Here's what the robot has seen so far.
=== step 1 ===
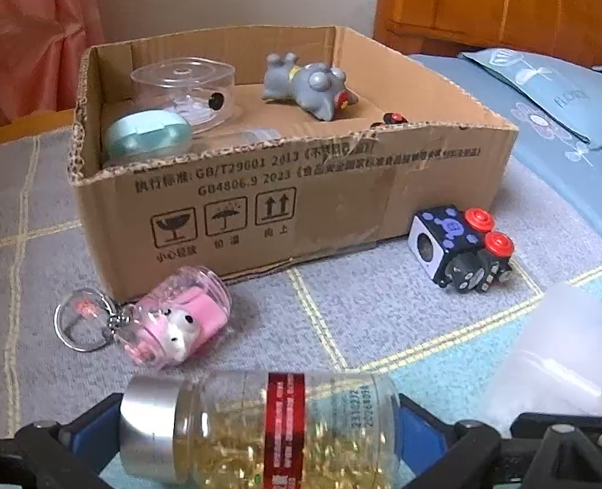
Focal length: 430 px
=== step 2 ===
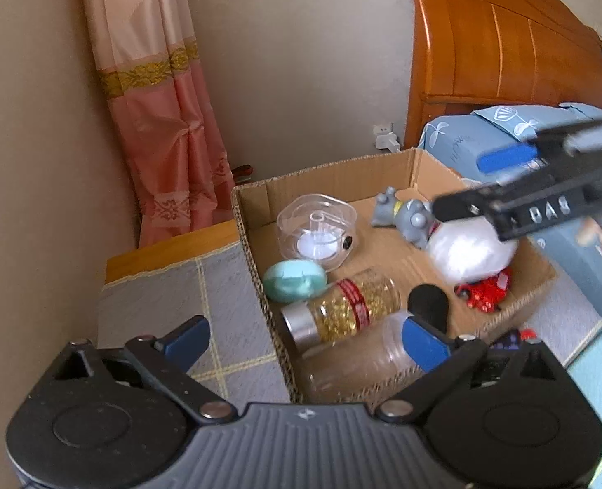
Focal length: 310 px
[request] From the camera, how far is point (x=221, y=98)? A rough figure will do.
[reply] 34 inches
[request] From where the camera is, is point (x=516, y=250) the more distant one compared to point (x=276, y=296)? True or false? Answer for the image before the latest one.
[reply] true
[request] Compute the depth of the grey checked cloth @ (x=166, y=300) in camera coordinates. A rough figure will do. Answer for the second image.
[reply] 12 inches
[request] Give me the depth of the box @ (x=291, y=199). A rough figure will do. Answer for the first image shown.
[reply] 8 inches
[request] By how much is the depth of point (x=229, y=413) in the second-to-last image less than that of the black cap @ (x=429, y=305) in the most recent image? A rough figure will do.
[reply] 5 inches
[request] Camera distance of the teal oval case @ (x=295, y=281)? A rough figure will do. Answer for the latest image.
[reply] 10 inches
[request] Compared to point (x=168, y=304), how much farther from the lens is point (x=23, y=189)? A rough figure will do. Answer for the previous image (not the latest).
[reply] 4 inches
